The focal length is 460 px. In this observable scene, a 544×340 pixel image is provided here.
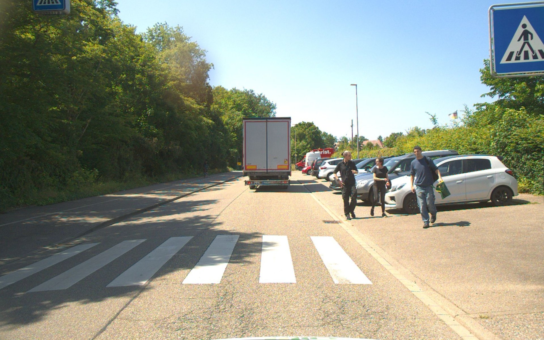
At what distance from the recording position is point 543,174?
47.3 feet

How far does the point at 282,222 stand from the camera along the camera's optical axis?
12.1 meters

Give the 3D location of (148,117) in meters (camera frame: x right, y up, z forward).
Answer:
(-11.45, 4.26, 40.81)

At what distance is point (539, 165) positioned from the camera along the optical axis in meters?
14.7

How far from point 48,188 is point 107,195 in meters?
3.98

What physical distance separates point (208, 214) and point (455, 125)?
15356 millimetres

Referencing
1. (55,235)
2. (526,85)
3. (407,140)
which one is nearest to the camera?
(55,235)

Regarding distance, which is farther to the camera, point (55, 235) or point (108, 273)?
point (55, 235)

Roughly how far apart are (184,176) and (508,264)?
139 feet

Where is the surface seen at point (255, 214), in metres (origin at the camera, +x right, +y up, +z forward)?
(-0.63, -1.37, 13.76)

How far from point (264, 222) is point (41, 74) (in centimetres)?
1338

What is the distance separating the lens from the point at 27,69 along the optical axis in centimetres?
1916

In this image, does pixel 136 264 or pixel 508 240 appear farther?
pixel 508 240

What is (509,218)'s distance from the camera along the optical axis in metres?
10.4

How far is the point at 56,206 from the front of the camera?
17.8m

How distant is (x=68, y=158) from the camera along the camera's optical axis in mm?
24001

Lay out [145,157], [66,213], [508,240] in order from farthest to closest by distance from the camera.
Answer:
[145,157]
[66,213]
[508,240]

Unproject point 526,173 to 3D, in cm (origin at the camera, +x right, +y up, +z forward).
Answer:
(847, -19, 1553)

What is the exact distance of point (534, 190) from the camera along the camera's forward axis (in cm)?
1504

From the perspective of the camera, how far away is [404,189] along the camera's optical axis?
1310cm

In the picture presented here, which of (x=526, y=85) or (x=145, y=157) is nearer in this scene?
(x=526, y=85)

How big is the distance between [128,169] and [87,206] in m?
13.4

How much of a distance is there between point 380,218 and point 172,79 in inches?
1476
